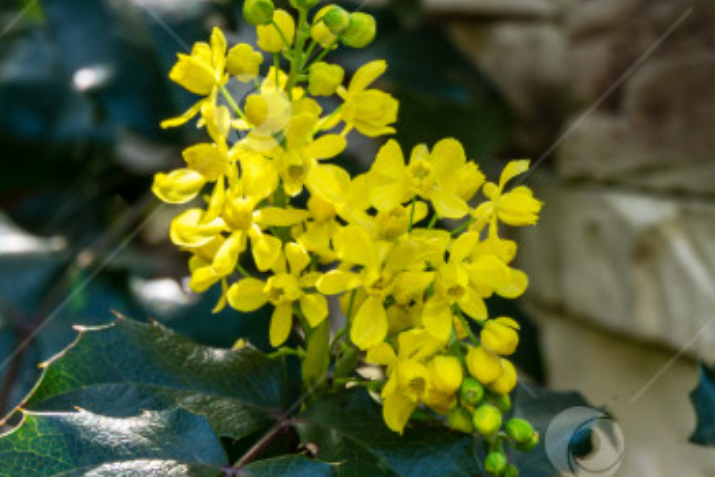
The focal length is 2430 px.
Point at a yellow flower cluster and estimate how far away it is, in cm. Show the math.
Position in the image: (345, 218)
Opposite edges: (216, 32), (506, 471)
Size in the image = sqrt((506 - 216)**2 + (471 - 32)**2) = 526 px
True size ~ 8.3 cm
Depth = focal length * true size / size in the image = 2430 * 8.3 / 526 = 38.3 cm
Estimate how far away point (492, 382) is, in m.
0.384
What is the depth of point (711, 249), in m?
0.531
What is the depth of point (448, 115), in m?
0.540
